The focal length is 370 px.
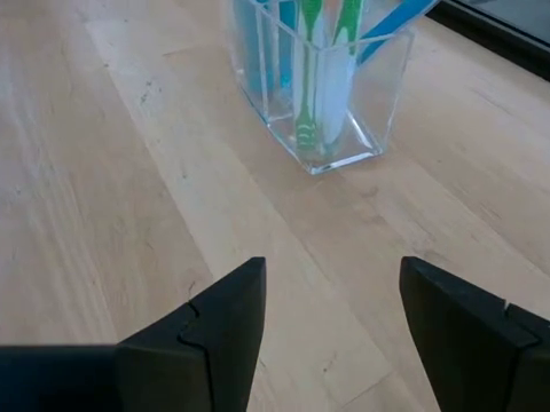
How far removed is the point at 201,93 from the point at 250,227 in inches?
5.27

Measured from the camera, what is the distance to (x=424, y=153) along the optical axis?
0.231 metres

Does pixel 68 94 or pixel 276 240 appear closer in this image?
pixel 276 240

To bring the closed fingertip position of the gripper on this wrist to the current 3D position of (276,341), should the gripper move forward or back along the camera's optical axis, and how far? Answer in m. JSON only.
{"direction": "forward", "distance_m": 0.049}

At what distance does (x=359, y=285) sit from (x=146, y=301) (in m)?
0.099

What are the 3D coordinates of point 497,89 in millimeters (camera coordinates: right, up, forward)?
(173, 90, 275)

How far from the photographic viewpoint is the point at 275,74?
24.9 cm

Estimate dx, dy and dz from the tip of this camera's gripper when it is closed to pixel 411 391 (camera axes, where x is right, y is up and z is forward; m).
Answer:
(0.037, -0.055, 0.033)

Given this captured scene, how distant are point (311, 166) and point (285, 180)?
0.062 feet

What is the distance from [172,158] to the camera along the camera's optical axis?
23.5 centimetres

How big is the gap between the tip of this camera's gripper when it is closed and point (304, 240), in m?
0.083

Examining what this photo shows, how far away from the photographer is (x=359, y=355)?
15.2 centimetres

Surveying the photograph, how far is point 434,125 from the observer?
0.820ft

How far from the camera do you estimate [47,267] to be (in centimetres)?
18.6

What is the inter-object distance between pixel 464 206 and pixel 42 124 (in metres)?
0.278

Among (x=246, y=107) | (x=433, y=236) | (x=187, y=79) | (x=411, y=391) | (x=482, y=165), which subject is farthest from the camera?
(x=187, y=79)

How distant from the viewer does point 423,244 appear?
0.187 meters

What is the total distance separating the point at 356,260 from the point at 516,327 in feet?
0.399

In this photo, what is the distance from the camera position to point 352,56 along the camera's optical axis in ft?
0.604

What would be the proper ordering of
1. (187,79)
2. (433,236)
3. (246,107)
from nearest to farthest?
1. (433,236)
2. (246,107)
3. (187,79)

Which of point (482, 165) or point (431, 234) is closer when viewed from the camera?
point (431, 234)

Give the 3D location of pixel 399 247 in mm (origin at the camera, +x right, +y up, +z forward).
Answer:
(64, -21, 186)

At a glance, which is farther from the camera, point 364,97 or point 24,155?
point 364,97

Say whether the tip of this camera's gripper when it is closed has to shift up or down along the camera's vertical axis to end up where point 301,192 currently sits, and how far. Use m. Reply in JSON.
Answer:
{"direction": "up", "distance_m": 0.027}

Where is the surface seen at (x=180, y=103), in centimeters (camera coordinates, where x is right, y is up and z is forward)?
(-6.8, 7.5, 27.3)

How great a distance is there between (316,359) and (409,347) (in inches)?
1.58

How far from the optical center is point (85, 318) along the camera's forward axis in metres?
0.168
